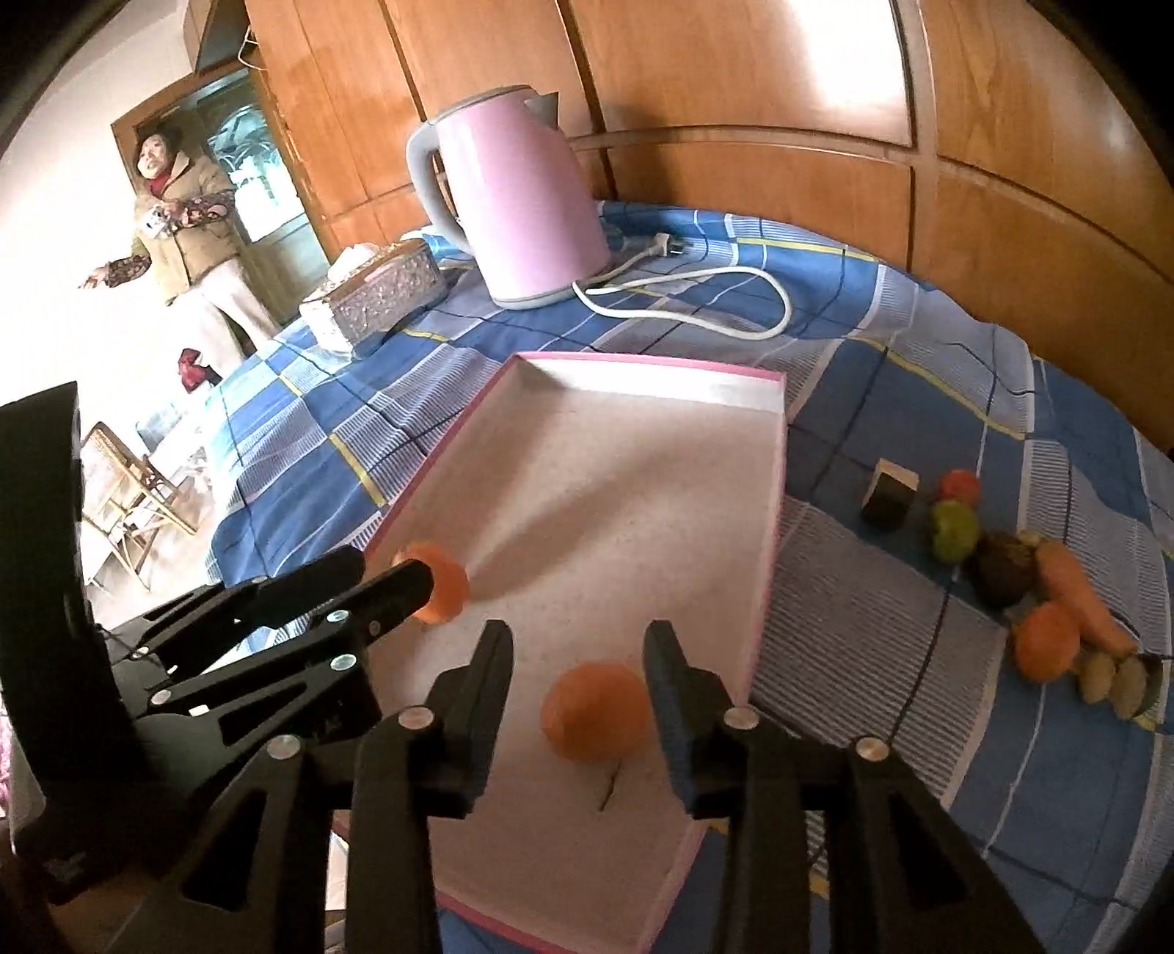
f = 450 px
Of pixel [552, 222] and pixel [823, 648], pixel [823, 648] is lower.
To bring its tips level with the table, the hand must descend 7 centimetres.
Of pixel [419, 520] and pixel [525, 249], pixel [525, 249] is higher.
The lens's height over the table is 19 centimetres.
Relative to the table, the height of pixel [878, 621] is 0 centimetres.
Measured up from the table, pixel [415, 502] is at 3 centimetres.
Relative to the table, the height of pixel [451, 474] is 2 centimetres.
